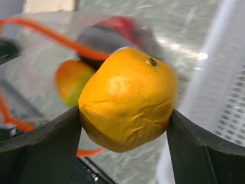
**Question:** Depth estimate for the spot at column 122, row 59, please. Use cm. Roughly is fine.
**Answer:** Its depth is about 11 cm.

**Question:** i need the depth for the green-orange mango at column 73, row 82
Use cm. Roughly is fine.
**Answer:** It's about 26 cm away.

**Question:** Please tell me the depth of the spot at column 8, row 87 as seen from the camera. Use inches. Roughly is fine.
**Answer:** Depth: 25 in.

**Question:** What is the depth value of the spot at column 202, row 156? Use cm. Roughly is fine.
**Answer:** 7 cm.

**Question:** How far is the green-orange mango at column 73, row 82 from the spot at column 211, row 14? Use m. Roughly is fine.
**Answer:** Close to 0.26 m.

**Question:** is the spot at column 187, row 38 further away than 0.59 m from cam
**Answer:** nope

